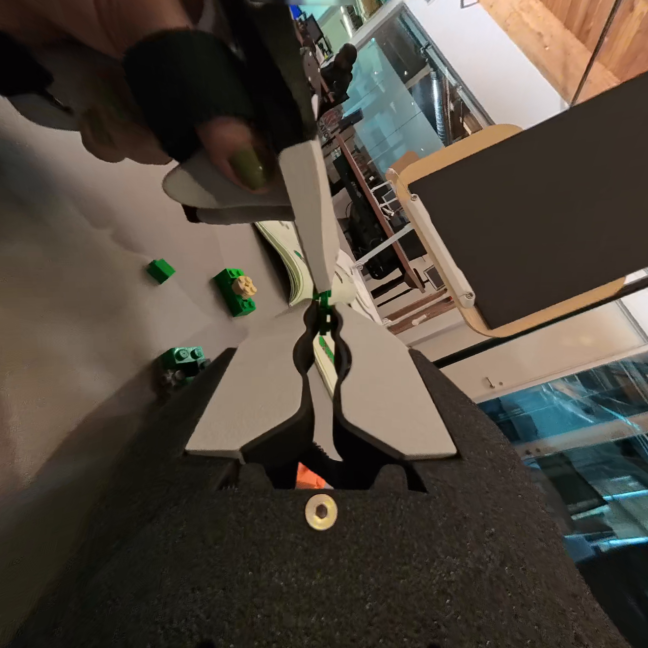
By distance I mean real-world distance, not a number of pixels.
Prompt: How far is the spot at x=608, y=64 from the spot at x=523, y=67?
Response: 0.86 meters

Prompt: From the camera, how far is the spot at x=434, y=61?
Response: 4.08 meters

Prompt: Distance of the spot at x=375, y=62 from the lens?
Response: 4.52 meters

Prompt: From the camera's viewpoint, is the spot at x=523, y=67 closer in than the spot at x=608, y=64?
Response: no

Prompt: How far does the camera sit from the spot at x=263, y=25?
Response: 0.08 meters

Prompt: What distance is there between the spot at x=27, y=185 and the spot at x=434, y=61?
Response: 5.82 meters

Prompt: Along the viewing direction, how far away is the spot at x=58, y=184?
Response: 0.13 meters

Prompt: What's the 3D distance the spot at x=375, y=62 to the spot at x=58, y=184?
Response: 6.22 meters

